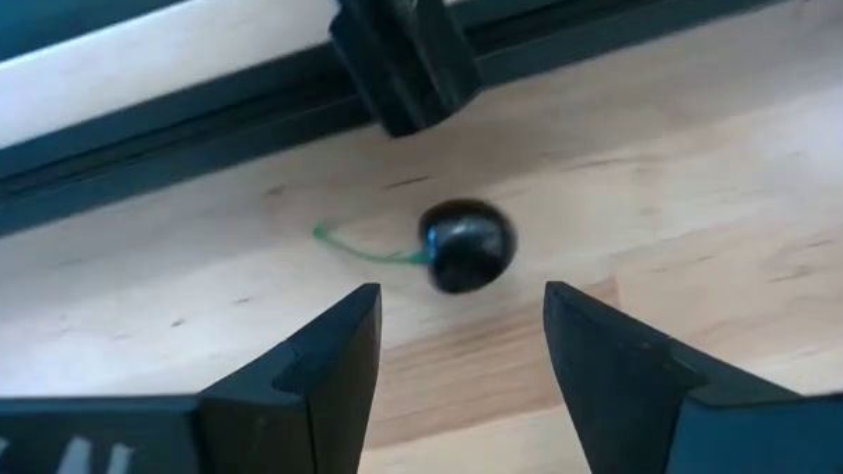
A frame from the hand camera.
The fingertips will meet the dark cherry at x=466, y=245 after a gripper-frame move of 0 cm to the left, 1 cm up and 1 cm forward.
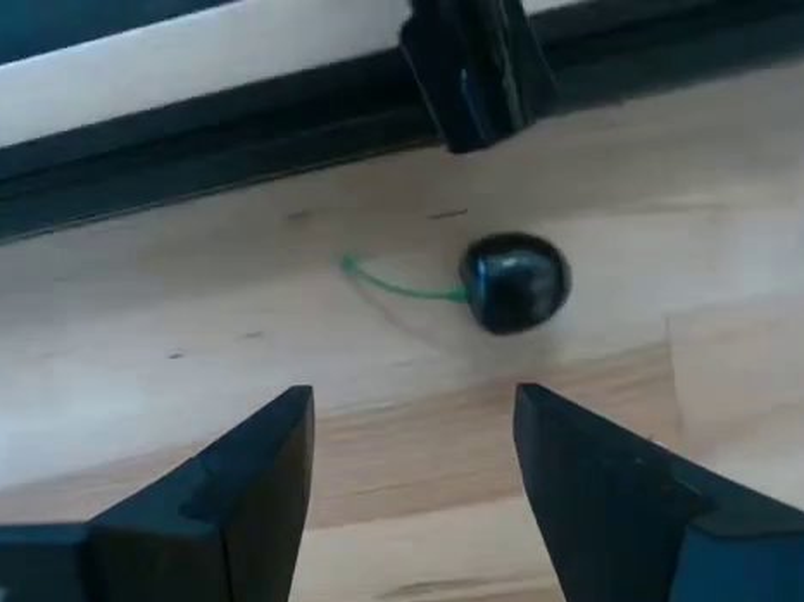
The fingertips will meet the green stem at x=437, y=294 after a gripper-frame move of 1 cm to the right, 1 cm up and 4 cm forward.
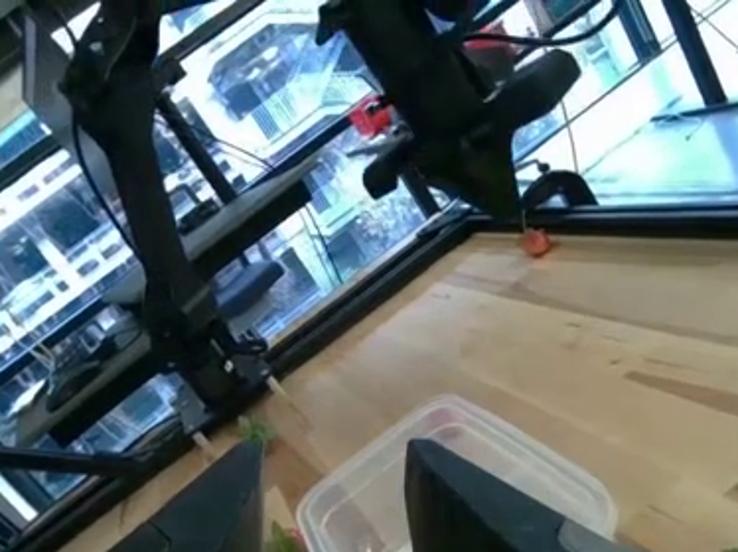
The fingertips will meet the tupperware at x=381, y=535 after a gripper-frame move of 5 cm to the right, 20 cm down and 26 cm forward.
